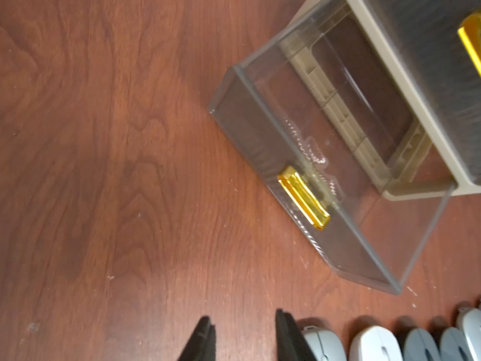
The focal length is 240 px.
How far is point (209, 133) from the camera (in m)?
0.20
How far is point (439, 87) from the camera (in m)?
0.17
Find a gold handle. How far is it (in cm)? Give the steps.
Location: (290, 180)
Edge pixels: (282, 170), (325, 225)
Size in pixels = sqrt((325 - 282)^2 + (225 - 170)^2) = 70 px
Physical size: about 4.6 cm
Distance from the camera = focal length * physical size / size in pixels = 240 * 4.6 / 70 = 15.8 cm
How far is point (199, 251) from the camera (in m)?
0.19
